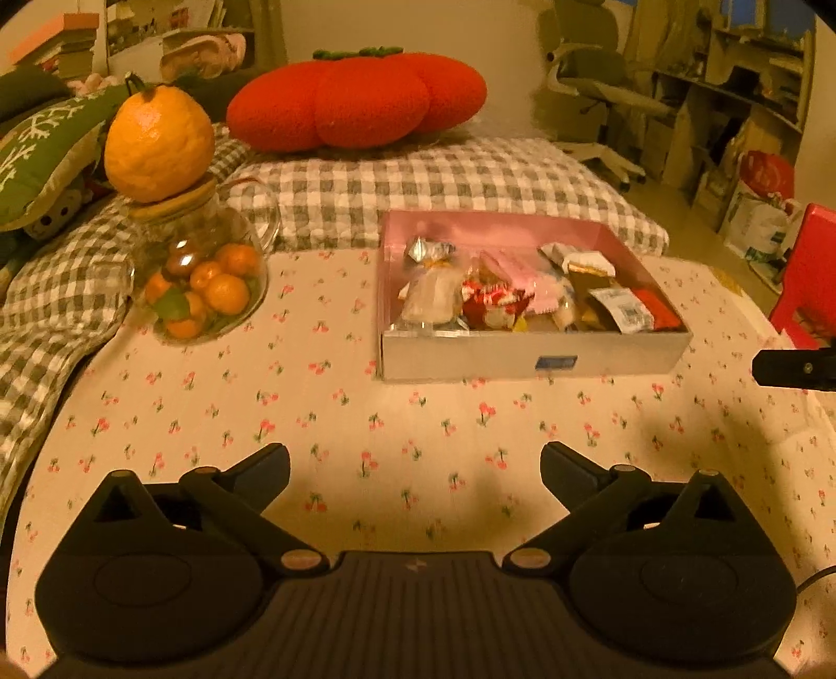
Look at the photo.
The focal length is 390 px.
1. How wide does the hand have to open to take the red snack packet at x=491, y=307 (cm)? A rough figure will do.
4 cm
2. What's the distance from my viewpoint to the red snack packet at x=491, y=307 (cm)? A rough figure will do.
25 cm
